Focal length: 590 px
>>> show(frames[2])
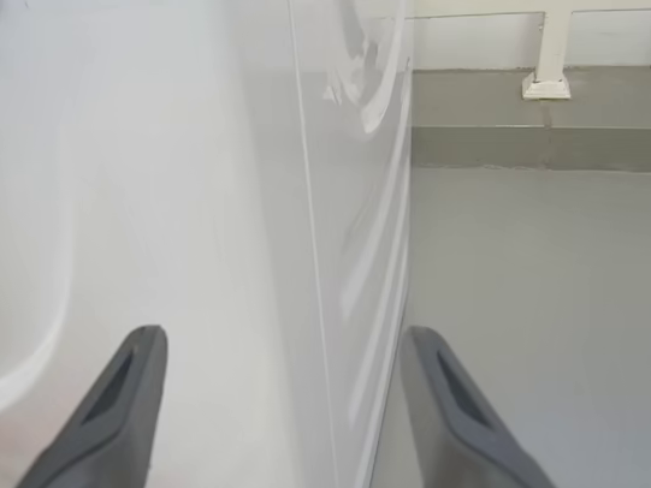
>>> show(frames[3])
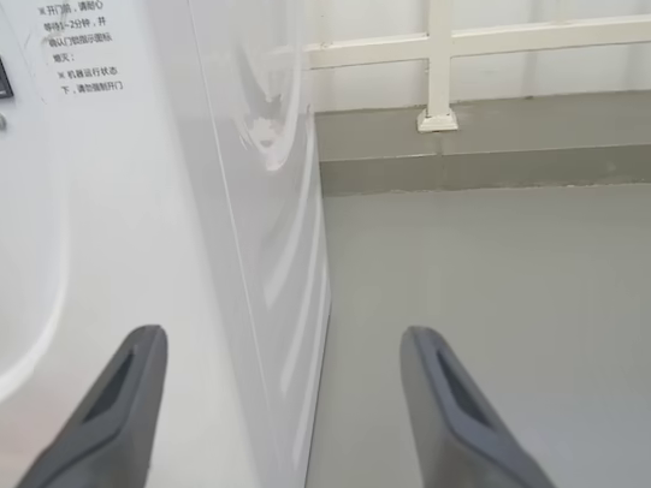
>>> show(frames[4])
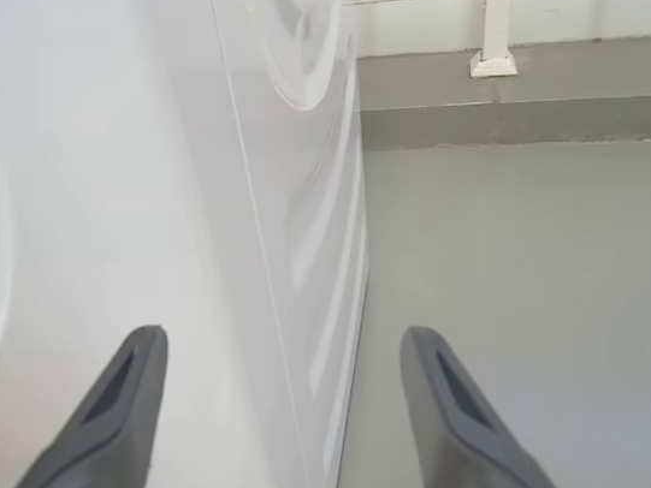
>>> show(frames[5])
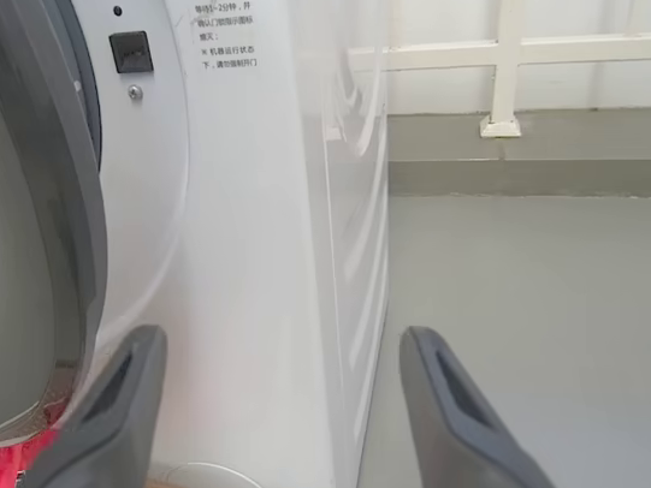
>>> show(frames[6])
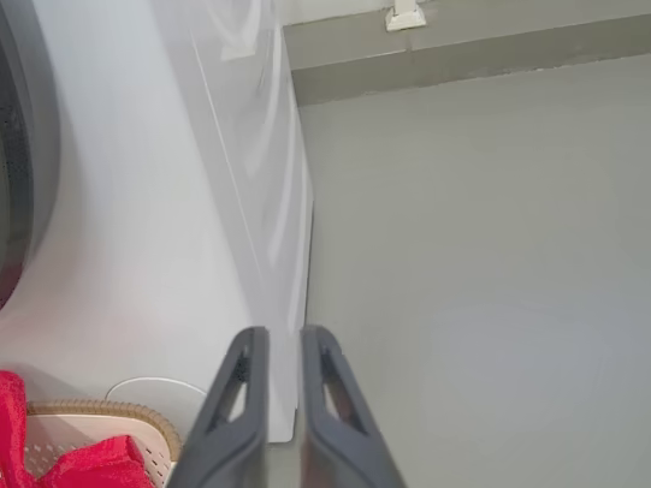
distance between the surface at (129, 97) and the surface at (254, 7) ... 24.2 centimetres
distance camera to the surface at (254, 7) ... 50.6 centimetres
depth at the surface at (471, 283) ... 65.7 centimetres
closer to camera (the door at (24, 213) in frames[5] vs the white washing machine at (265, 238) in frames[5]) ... the door
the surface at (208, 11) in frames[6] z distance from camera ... 36.8 centimetres
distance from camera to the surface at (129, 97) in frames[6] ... 30.4 centimetres
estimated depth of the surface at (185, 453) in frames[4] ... 27.3 centimetres
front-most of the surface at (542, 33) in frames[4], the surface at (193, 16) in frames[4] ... the surface at (193, 16) in frames[4]
